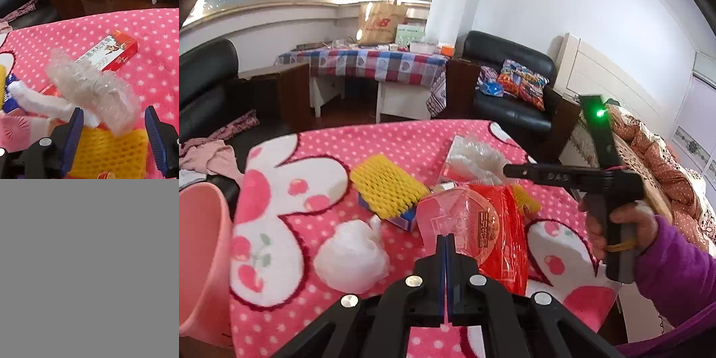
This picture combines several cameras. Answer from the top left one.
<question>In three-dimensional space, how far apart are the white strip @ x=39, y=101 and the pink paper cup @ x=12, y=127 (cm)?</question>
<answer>4.0 cm</answer>
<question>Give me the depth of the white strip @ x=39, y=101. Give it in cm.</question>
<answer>15.0 cm</answer>
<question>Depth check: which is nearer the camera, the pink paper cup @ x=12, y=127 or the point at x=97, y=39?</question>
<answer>the pink paper cup @ x=12, y=127</answer>
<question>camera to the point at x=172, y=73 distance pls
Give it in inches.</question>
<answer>6.8 in</answer>
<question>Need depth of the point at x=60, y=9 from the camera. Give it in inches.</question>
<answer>31.1 in</answer>
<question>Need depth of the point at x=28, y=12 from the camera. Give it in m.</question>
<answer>0.785 m</answer>
